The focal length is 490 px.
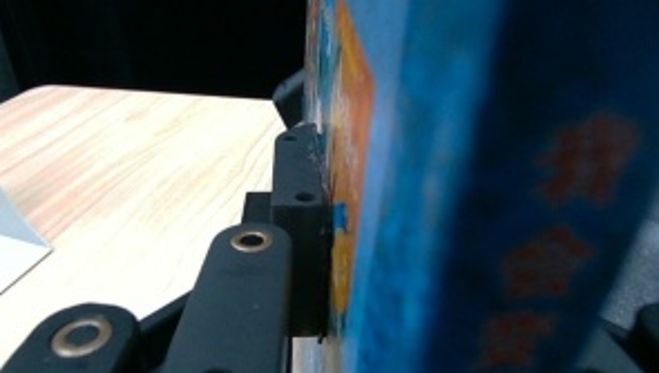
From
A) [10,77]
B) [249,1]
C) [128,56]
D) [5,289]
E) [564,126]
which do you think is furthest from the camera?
[10,77]

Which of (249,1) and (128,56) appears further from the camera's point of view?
(128,56)

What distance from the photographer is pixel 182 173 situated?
1.320 ft

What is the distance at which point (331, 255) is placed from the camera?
88 millimetres

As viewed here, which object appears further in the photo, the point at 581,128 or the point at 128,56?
the point at 128,56

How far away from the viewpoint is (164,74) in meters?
1.207

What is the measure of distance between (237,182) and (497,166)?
14.31 inches

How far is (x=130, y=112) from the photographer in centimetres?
51.4

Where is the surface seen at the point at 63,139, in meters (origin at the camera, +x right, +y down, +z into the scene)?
(-0.262, -0.046, 0.464)

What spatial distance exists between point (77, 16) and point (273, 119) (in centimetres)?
104.0

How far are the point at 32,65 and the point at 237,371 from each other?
1.634m

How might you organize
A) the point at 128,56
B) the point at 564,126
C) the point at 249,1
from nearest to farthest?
the point at 564,126, the point at 249,1, the point at 128,56

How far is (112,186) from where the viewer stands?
1.270 ft

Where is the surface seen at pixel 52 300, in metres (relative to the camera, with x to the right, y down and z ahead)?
(-0.166, 0.068, 0.282)

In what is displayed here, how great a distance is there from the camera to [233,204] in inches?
14.28

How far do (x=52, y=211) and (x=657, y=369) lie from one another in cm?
39.1

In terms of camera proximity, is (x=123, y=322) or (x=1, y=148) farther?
(x=1, y=148)

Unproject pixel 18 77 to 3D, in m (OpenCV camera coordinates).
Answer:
(-0.923, -0.325, 1.385)

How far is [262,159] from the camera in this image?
41.8 centimetres

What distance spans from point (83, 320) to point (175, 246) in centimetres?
26.9

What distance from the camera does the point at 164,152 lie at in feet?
1.423

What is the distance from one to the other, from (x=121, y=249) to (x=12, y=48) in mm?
1370

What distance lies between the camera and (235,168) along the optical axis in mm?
407
